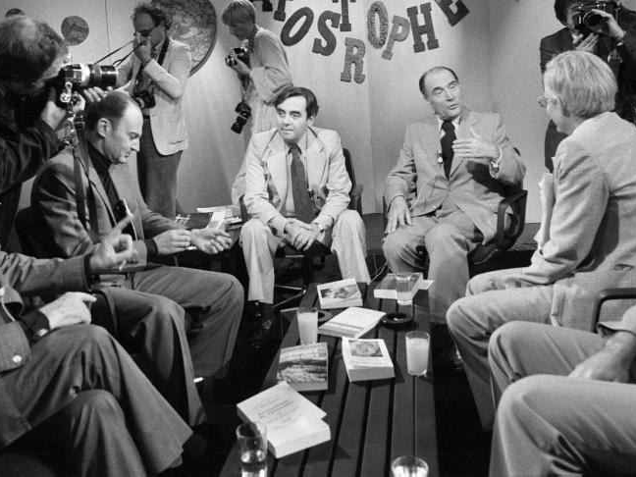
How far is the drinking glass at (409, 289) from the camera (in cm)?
285.5
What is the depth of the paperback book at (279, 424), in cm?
195.9
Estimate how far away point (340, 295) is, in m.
2.941
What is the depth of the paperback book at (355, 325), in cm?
263.5
